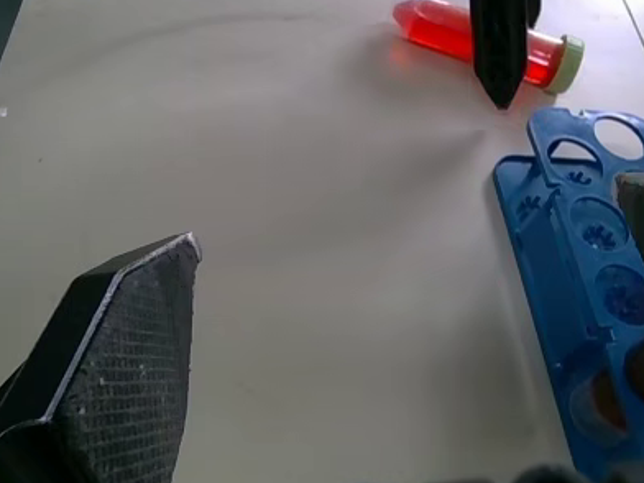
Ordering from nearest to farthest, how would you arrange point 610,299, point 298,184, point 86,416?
point 86,416
point 610,299
point 298,184

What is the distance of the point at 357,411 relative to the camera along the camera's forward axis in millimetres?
256

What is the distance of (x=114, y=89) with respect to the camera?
0.315 m

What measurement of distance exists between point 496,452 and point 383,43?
0.783 feet

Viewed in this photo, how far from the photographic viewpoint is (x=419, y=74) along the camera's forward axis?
37.2cm

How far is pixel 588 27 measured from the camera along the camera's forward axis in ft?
1.400

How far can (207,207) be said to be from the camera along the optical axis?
291 millimetres

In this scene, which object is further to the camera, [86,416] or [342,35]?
[342,35]

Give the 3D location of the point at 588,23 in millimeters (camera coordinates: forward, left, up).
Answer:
(428, -184, 150)

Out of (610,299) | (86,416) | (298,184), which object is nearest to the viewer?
(86,416)

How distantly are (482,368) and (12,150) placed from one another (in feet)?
0.736

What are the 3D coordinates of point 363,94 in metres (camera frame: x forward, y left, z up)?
(0.352, -0.023, 0.081)

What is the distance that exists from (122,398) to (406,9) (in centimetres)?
32.6

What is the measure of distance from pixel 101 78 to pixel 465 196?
191 mm

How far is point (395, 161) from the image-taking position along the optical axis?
13.01 inches

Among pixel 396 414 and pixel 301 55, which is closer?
pixel 396 414

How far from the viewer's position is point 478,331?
28.7 centimetres

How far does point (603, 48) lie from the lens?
16.39 inches

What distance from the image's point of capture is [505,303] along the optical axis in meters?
0.299

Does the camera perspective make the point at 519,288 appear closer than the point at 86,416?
No

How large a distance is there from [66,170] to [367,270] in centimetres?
13.9

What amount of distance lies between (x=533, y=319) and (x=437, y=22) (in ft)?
0.563

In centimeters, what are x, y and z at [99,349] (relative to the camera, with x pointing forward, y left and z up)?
(7.2, 2.4, -1.2)
